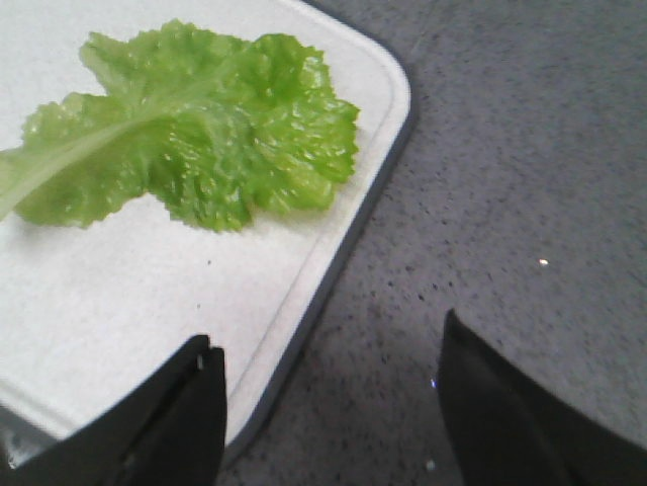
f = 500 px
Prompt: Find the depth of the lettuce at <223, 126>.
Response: about 8.5 inches

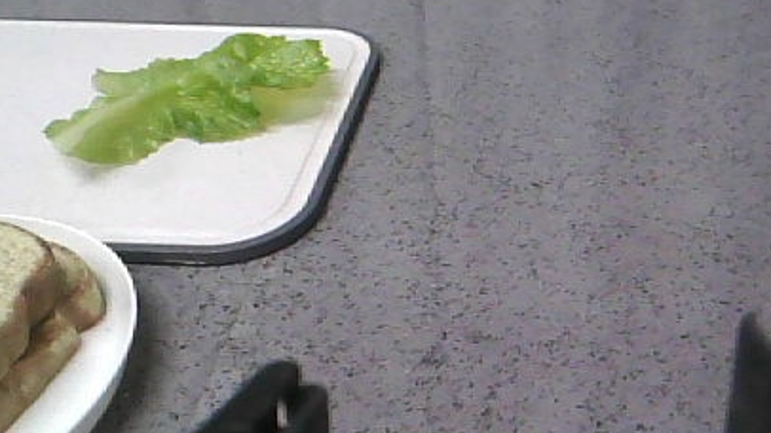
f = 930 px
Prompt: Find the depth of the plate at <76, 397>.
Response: about 13.5 inches

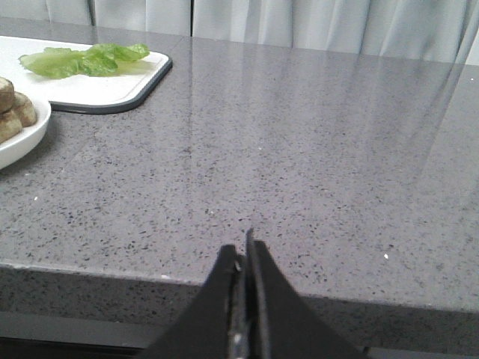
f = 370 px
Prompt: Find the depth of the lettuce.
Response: about 17.1 inches

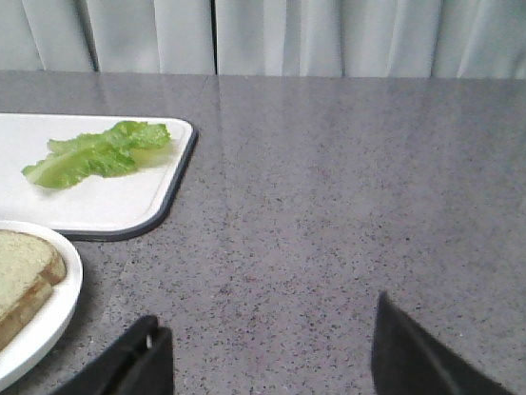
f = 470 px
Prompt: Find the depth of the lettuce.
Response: about 19.6 inches

